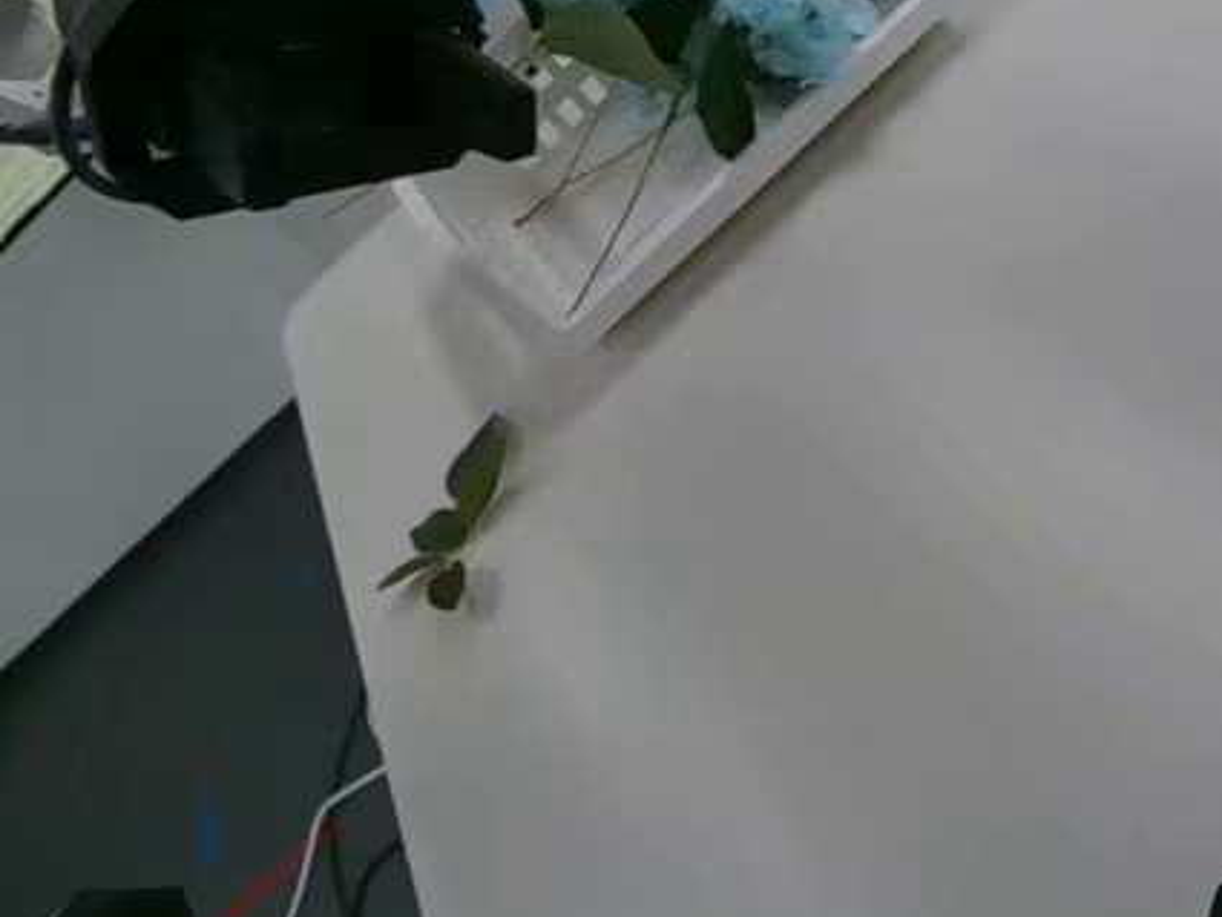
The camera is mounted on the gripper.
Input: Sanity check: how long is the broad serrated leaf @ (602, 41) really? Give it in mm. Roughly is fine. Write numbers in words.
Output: Seventy-eight millimetres.
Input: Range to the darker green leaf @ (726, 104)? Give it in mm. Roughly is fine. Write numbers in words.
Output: Six hundred sixty-three millimetres.
